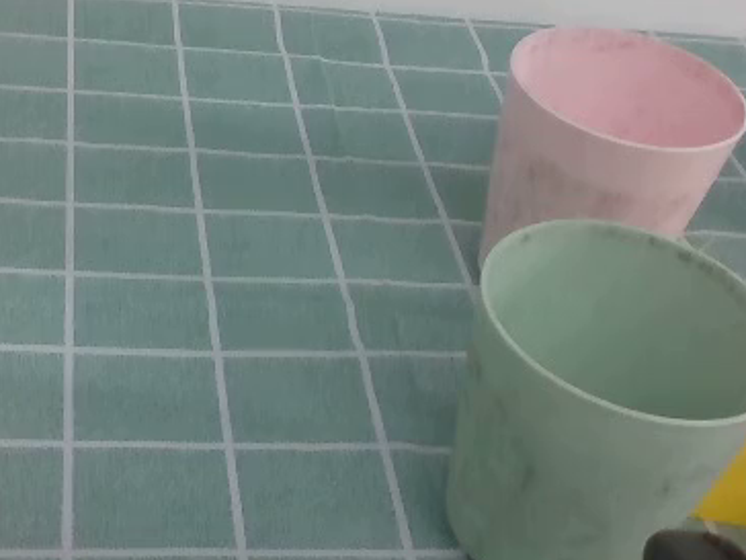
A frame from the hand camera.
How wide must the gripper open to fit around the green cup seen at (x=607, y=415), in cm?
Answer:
7.4 cm
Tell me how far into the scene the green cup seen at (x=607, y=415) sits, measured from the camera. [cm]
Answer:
30.0 cm
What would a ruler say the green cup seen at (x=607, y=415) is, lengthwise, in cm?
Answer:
10.7 cm
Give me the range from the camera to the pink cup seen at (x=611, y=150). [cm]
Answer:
40.2 cm
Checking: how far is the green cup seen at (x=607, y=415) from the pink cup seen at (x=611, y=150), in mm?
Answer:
131 mm
